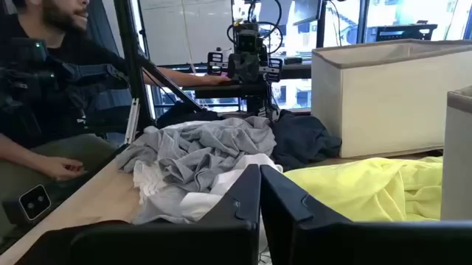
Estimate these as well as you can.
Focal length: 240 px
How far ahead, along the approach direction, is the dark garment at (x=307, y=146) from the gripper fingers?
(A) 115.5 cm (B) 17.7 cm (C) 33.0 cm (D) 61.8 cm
(C) 33.0 cm
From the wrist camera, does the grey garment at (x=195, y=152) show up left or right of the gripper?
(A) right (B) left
(B) left
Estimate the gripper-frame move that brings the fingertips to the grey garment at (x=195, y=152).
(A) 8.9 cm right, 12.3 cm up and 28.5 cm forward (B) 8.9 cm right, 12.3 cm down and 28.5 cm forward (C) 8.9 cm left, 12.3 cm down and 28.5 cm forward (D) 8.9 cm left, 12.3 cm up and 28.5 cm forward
(C) 8.9 cm left, 12.3 cm down and 28.5 cm forward
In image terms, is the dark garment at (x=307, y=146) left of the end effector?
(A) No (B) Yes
(A) No
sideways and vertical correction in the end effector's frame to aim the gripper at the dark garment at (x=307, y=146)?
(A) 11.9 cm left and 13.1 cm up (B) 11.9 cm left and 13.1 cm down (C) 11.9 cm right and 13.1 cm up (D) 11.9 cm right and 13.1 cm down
(D) 11.9 cm right and 13.1 cm down
